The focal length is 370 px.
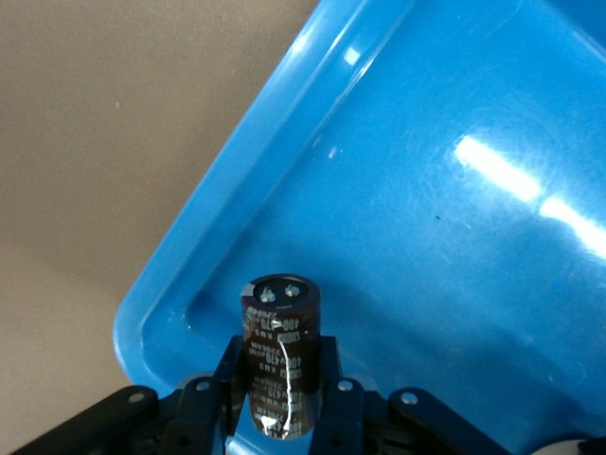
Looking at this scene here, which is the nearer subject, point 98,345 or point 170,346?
point 170,346

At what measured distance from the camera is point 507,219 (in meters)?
0.162

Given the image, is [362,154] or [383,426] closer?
[383,426]

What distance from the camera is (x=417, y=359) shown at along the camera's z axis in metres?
0.186

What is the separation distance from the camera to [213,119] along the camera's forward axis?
166mm

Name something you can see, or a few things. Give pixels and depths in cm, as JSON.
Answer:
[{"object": "tray", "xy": [454, 238], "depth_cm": 16.7}, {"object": "brown electrolytic capacitor", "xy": [279, 355], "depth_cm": 13.3}]

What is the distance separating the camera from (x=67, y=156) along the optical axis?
0.179 metres

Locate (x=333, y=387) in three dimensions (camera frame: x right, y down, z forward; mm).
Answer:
(9, 50, 117)

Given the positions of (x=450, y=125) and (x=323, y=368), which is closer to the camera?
(x=323, y=368)

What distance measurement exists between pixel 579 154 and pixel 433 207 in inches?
2.43

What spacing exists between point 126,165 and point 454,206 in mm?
155

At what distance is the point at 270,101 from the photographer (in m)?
0.133

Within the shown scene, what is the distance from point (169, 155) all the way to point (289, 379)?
0.114 meters

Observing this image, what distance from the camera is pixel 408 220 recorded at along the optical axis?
16.7 centimetres

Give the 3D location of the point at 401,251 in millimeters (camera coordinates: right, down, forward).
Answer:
(44, 9, 171)

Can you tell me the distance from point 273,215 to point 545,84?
12.5cm

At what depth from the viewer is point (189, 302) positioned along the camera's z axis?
186 millimetres

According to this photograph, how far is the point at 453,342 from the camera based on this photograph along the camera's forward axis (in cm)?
18.1
